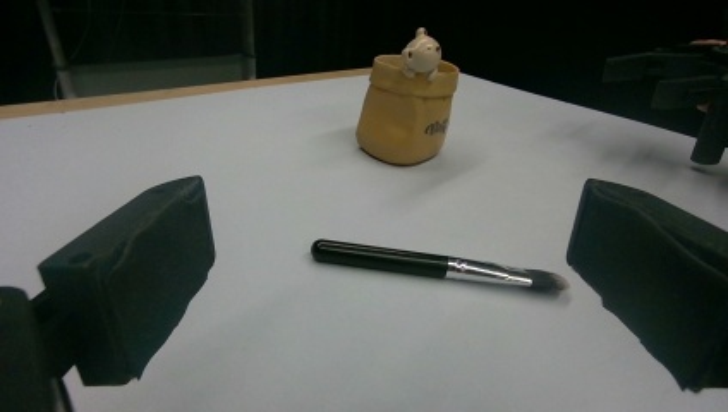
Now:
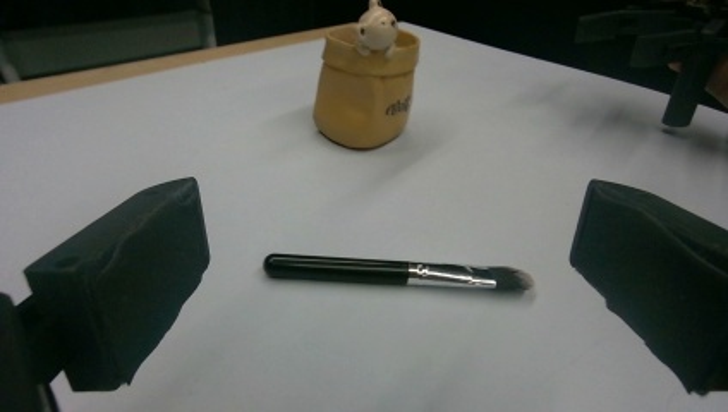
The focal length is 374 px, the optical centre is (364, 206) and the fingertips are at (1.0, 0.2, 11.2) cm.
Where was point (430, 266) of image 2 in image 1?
[468, 262]
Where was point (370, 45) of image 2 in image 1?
[415, 68]
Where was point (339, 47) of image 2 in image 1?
[386, 70]
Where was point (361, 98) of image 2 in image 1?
[403, 116]
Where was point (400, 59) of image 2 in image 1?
[441, 83]
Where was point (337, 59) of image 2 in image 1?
[384, 80]
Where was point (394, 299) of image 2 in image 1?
[432, 291]
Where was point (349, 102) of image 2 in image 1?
[392, 119]
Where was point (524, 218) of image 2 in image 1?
[556, 232]
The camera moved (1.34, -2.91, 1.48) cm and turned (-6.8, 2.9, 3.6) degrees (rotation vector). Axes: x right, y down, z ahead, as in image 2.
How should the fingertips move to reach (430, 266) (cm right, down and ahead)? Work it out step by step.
In image 1: (468, 262)
Lens distortion: small
Corrected for the turn = (468, 262) rotated by (6.8, -2.9, -3.6) degrees = (449, 211)
Disparity in y = 211 − 266 = -55 px
Pixels from centre = 211 − 206 = 5 px
Depth = (focal length × move down − pixels from centre × move ahead) / disparity = (374 × (-2.91) − 5 × 1.48) / (-55) = (-1088.34 − 7.4) / (-55) = -1095.74 / (-55) = 19.9 cm
Right of the camera = (x − centre x) × depth / focal length = (430 − 364) × 19.9 / 374 = 3.5 cm
Down from the camera = (y − centre y) × depth / focal length = (266 − 206) × 19.9 / 374 = 3.2 cm
Offset = (right, down, depth) − fingertips = (3.5, 3.2, 19.9) − (1.0, 0.2, 11.2) = (2.5, 3.0, 8.7) cm
Would the fingertips close on that exact spot? no
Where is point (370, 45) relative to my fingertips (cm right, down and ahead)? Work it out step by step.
In image 1: (415, 68)
Lens distortion: small
Corrected for the turn = (415, 68) rotated by (6.8, -2.9, -3.6) degrees = (387, 13)
Disparity in y = 13 − 45 = -32 px
Pixels from centre = 13 − 206 = -193 px
Depth = (focal length × move down − pixels from centre × move ahead) / disparity = (374 × (-2.91) − (-193) × 1.48) / (-32) = (-1088.34 − (-285.64)) / (-32) = -802.7 / (-32) = 25.1 cm
Right of the camera = (x − centre x) × depth / focal length = (370 − 364) × 25.1 / 374 = 0.4 cm
Down from the camera = (y − centre y) × depth / focal length = (45 − 206) × 25.1 / 374 = -10.8 cm
Offset = (right, down, depth) − fingertips = (0.4, -10.8, 25.1) − (1.0, 0.2, 11.2) = (-0.6, -11.0, 13.9) cm
Would the fingertips close on that exact spot? no
